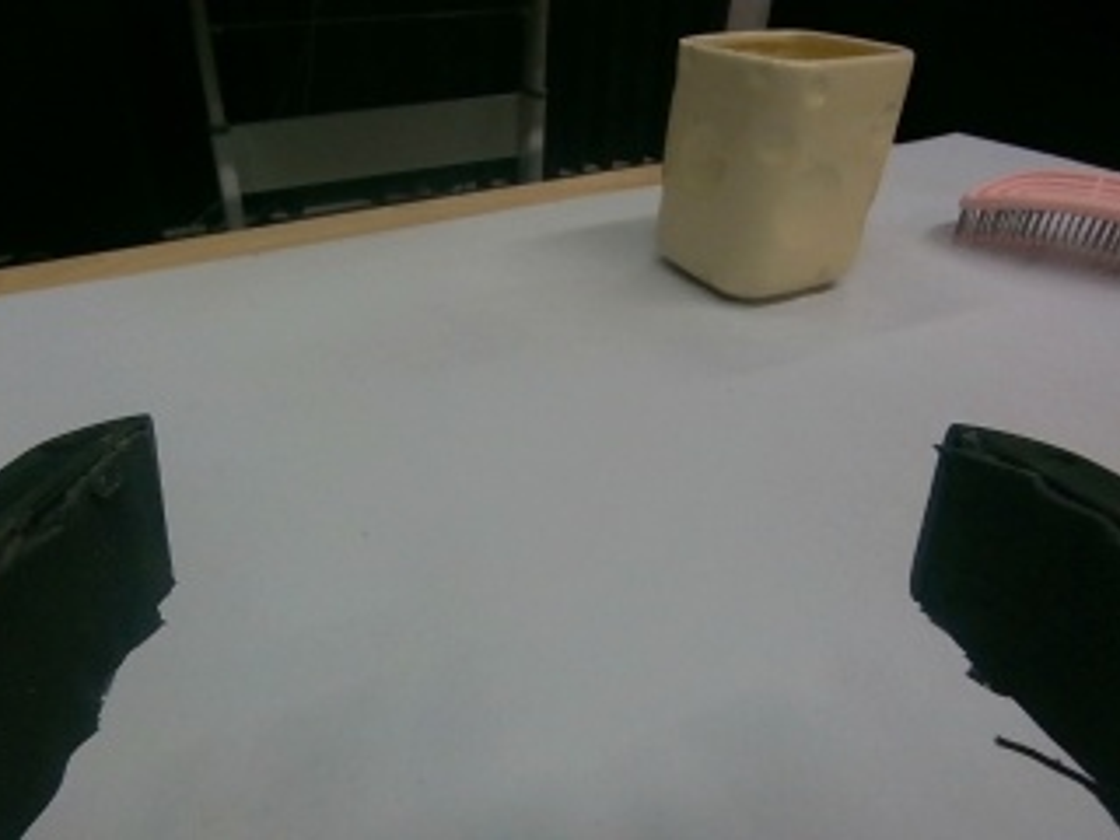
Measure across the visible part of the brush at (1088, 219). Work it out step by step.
Physical size ≈ 4.5 cm
Edges: (1082, 253), (1098, 174)
Size in the image = √((1098 − 1082)² + (253 − 174)²) = 81 px
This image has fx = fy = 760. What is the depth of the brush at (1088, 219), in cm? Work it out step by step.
Depth = focal length × physical size ÷ size in the image = 760 × 4.5 ÷ 81 = 42.2 cm
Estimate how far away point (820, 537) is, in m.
0.240
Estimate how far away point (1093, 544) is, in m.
0.067
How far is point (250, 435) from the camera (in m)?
0.286
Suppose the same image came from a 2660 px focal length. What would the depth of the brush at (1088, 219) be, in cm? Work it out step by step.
Depth = focal length × physical size ÷ size in the image = 2660 × 4.5 ÷ 81 = 147.8 cm
